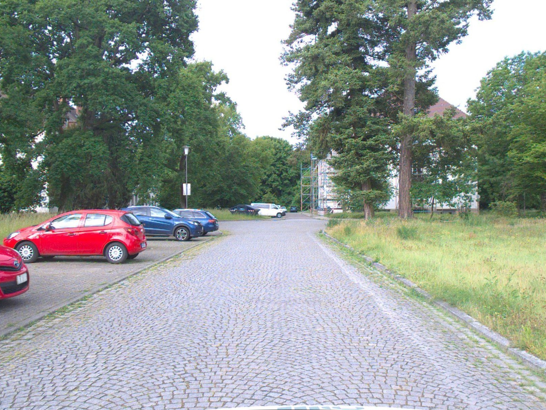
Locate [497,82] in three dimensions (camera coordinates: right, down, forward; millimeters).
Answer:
(24954, -12971, 60393)

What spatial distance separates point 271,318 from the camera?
7.65 meters

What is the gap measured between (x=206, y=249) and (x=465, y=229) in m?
12.6

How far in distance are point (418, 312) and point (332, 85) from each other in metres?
28.1

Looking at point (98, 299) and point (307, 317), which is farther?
point (98, 299)

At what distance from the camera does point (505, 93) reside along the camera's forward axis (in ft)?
188

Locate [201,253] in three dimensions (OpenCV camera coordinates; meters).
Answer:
(-2.51, 1.63, 19.59)

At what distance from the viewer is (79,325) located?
7.81 m

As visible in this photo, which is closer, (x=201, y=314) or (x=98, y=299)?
(x=201, y=314)

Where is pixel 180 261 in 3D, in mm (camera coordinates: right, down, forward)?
(-2899, 1684, 17423)

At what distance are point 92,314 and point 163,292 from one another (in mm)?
1803

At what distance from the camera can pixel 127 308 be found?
8.86 metres

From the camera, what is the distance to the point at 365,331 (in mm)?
6839

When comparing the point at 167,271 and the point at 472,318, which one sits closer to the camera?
the point at 472,318

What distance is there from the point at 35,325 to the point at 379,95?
118ft

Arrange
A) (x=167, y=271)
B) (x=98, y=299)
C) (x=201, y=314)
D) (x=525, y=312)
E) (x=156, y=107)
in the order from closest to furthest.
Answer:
(x=525, y=312) → (x=201, y=314) → (x=98, y=299) → (x=167, y=271) → (x=156, y=107)

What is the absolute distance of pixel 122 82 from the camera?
41879 mm

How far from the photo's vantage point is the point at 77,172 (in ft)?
141

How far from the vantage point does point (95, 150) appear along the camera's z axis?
42.8m

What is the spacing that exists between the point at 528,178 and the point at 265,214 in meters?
40.0

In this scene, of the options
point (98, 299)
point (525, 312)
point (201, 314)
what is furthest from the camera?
point (98, 299)

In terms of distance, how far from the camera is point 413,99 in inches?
1458

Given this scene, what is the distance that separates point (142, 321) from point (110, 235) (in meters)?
8.80
